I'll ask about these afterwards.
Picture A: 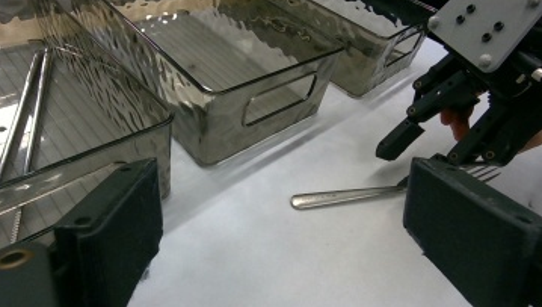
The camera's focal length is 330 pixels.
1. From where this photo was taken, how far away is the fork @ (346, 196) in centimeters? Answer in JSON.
{"estimate_cm": 27.7}
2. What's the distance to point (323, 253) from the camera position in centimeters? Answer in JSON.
{"estimate_cm": 23.5}
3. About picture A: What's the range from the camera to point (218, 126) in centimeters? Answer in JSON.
{"estimate_cm": 23.8}
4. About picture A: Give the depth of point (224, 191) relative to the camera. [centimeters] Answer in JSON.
{"estimate_cm": 25.6}
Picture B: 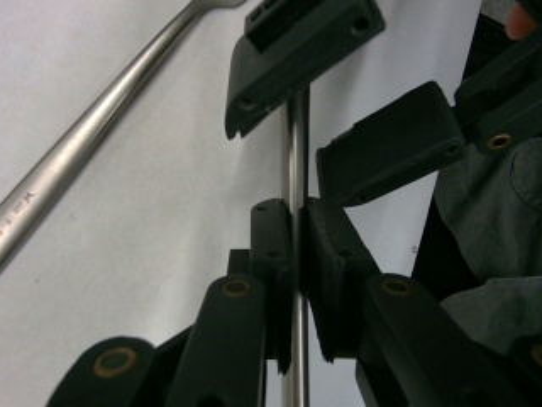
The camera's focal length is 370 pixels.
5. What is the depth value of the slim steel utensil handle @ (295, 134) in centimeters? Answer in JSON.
{"estimate_cm": 9.7}
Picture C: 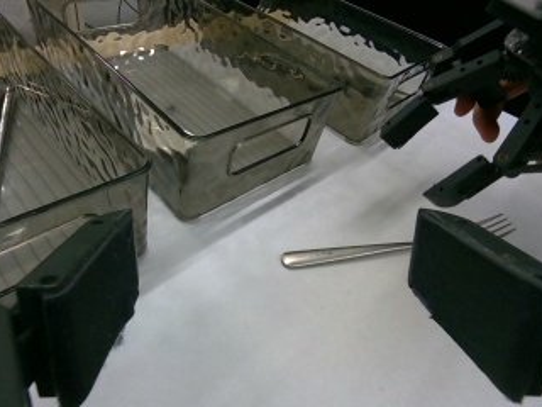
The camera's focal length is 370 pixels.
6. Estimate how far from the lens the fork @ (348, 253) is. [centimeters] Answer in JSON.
{"estimate_cm": 28.0}
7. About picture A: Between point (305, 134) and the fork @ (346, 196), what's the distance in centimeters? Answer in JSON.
{"estimate_cm": 7.7}
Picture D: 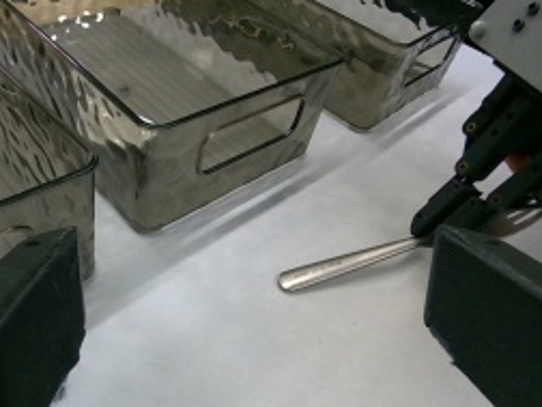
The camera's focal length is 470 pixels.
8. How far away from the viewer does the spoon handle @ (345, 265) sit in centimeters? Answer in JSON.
{"estimate_cm": 27.2}
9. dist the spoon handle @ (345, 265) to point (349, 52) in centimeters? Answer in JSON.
{"estimate_cm": 17.2}
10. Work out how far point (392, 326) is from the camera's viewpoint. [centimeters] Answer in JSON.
{"estimate_cm": 25.9}
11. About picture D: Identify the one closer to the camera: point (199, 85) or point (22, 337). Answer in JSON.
{"estimate": "point (22, 337)"}
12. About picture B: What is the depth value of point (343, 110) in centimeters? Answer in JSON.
{"estimate_cm": 15.5}
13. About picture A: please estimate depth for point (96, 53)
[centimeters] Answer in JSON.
{"estimate_cm": 23.9}
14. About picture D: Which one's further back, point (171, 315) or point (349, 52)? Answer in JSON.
{"estimate": "point (349, 52)"}
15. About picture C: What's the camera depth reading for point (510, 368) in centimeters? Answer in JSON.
{"estimate_cm": 6.9}
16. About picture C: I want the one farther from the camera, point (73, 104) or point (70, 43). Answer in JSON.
{"estimate": "point (70, 43)"}
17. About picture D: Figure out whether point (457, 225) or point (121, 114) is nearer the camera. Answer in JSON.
{"estimate": "point (121, 114)"}
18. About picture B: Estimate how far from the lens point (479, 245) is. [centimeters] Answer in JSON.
{"estimate_cm": 23.3}
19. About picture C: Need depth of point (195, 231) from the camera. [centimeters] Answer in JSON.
{"estimate_cm": 26.2}
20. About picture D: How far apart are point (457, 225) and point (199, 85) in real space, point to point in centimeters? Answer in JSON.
{"estimate_cm": 22.5}
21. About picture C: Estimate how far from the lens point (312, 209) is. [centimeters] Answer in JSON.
{"estimate_cm": 30.6}
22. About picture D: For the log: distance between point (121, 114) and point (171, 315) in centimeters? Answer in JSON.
{"estimate_cm": 10.1}
